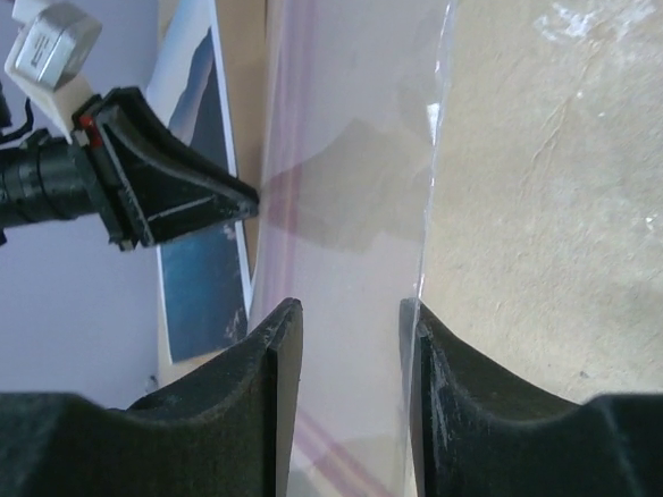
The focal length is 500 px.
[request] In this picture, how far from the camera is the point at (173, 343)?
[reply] 0.629m.
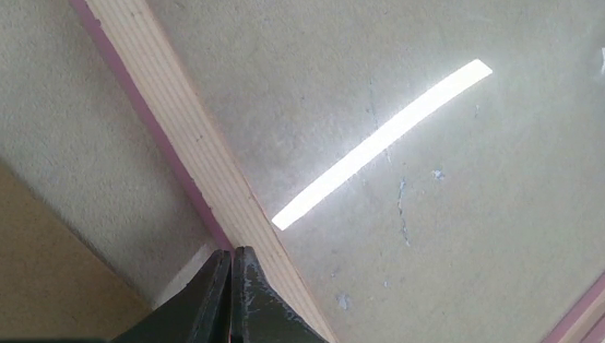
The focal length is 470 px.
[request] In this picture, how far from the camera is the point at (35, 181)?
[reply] 0.133m.
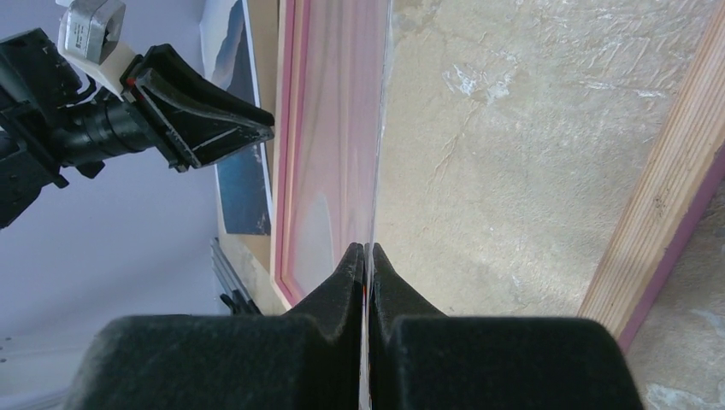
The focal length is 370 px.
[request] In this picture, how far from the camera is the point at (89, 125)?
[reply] 0.322m.
